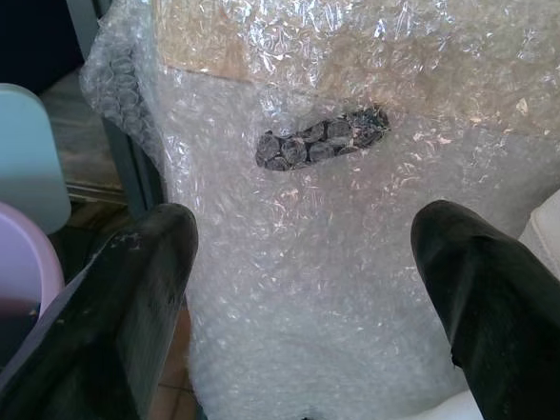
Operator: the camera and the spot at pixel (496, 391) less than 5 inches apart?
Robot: Yes
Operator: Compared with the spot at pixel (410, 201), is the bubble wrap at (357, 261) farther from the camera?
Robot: Yes
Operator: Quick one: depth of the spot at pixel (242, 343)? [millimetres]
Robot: ~270 millimetres
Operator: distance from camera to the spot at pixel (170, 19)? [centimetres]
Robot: ~15.3 centimetres
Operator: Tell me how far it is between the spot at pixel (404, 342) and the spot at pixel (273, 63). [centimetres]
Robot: ~16.3 centimetres
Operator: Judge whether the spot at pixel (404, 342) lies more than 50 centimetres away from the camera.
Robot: No
